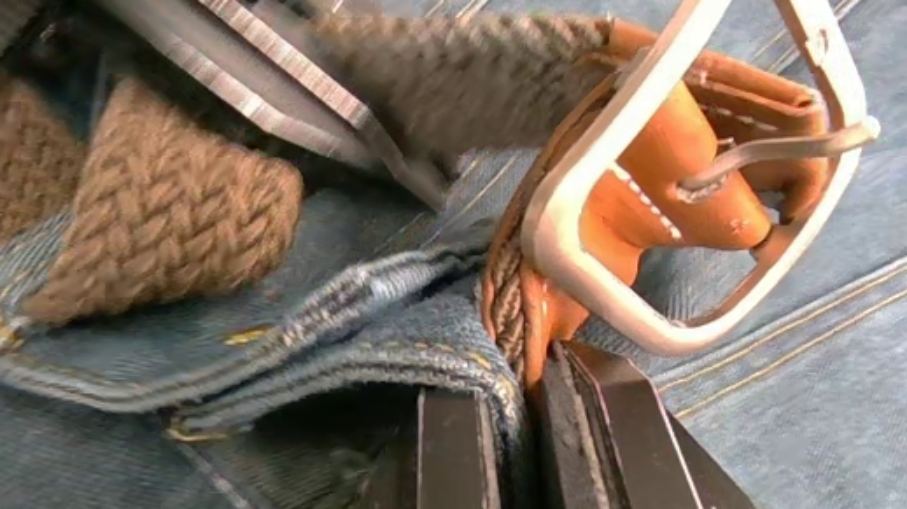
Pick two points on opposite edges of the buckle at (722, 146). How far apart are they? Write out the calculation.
Actual size ≈ 5.5 cm
Edge pixels: (602, 315), (827, 0)
Size in pixels = √((827 − 602)² + (315 − 0)²) = 387 px
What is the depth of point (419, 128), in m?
0.118
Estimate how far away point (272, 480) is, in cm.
10.2
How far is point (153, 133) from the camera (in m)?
0.100
